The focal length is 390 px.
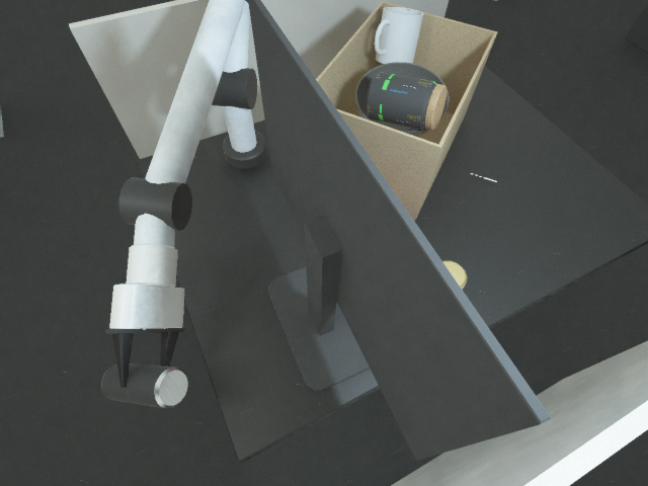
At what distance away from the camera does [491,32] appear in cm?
81.6

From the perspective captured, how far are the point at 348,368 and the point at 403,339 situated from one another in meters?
0.305

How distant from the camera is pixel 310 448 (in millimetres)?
1213

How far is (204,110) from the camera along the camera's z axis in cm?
64.1

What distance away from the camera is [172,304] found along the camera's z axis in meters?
0.589

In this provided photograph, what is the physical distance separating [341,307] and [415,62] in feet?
2.217

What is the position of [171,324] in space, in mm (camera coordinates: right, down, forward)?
(-227, 122, 584)

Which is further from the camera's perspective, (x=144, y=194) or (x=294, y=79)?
(x=144, y=194)

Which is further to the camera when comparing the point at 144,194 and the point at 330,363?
the point at 330,363

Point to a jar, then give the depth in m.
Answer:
(405,100), 0.678 m

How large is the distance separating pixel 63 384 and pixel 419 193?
4.320ft

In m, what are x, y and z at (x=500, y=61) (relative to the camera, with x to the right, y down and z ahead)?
(1.042, -1.072, 2.309)

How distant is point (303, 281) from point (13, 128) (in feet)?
6.688

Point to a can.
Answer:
[147, 385]

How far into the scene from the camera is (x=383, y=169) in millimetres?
731

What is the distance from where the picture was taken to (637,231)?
2.684 ft

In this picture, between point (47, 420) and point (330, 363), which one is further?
point (47, 420)

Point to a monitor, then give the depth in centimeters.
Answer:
(375, 276), 38.3 centimeters

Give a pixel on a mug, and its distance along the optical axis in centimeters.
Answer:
[398,34], 81.9 centimeters

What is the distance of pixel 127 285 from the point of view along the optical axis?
21.25 inches

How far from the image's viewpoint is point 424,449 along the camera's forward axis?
0.427m
